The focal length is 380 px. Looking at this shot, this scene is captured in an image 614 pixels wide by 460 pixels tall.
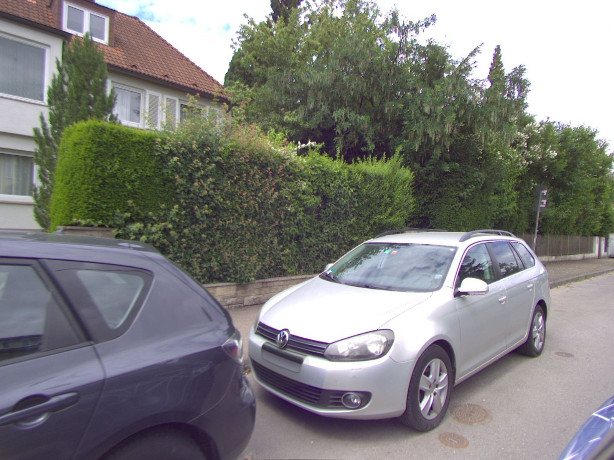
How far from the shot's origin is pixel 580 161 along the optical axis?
15584 millimetres

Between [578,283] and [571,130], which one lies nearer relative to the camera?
[578,283]

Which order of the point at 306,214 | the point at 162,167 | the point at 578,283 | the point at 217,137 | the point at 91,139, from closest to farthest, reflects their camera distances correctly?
the point at 91,139
the point at 162,167
the point at 217,137
the point at 306,214
the point at 578,283

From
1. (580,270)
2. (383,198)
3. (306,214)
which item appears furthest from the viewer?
(580,270)

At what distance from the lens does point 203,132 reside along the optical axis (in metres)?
5.64

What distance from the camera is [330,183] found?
729 cm

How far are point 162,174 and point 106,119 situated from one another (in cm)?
95

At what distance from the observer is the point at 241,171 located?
6039mm

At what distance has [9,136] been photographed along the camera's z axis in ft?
34.2

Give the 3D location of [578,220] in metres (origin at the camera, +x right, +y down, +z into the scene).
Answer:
(13.47, -0.44, 19.25)

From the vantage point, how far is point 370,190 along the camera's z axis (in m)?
8.03

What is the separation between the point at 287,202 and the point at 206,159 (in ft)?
5.56

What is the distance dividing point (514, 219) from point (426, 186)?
15.3 feet

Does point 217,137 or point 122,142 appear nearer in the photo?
point 122,142

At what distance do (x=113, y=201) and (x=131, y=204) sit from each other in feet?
0.73

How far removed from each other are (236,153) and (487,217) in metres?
8.45

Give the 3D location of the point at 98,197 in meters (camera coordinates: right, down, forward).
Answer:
(-2.63, -0.40, 4.73)

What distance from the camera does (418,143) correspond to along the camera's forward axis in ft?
37.0

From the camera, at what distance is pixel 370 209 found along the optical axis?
8214 mm

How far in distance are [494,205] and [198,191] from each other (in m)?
9.12

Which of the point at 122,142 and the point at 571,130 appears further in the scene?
the point at 571,130

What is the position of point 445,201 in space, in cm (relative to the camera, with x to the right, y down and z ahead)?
(379, -75, 1050)

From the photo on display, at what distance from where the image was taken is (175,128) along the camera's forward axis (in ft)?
17.2
